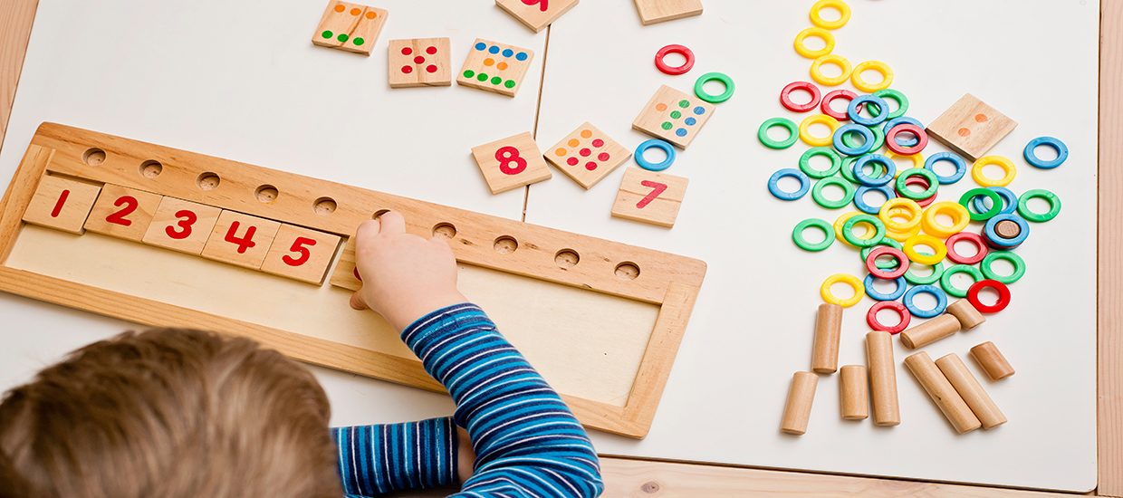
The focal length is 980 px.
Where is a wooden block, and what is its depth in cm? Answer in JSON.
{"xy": [970, 127], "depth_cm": 58.6}
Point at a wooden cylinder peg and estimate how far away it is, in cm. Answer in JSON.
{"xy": [883, 378], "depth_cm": 51.6}
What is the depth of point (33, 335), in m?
0.533
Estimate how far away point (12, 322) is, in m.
0.536
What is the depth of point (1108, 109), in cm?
60.4
